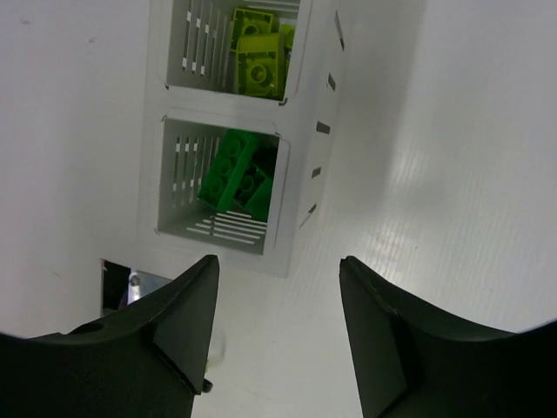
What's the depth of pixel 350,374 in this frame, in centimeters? 35.4
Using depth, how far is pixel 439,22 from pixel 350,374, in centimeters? 33.7
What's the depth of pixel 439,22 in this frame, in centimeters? 27.3
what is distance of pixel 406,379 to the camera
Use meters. 0.072
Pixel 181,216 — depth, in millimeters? 254
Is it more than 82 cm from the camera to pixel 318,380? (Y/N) N.
